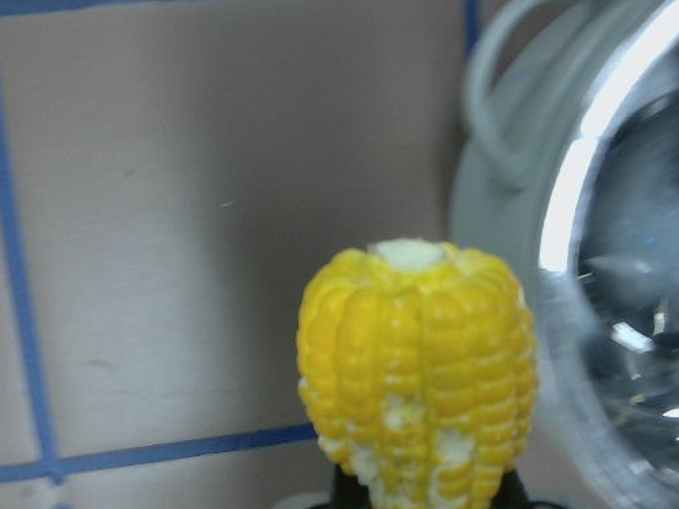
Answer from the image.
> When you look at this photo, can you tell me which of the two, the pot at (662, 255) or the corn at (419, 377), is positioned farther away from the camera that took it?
The pot
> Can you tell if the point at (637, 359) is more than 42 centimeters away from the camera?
Nope
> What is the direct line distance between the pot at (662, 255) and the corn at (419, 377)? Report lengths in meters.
0.254 meters
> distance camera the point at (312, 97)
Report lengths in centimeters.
32.2 centimeters
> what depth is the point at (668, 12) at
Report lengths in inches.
7.7 inches
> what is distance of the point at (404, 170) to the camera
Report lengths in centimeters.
33.1 centimeters
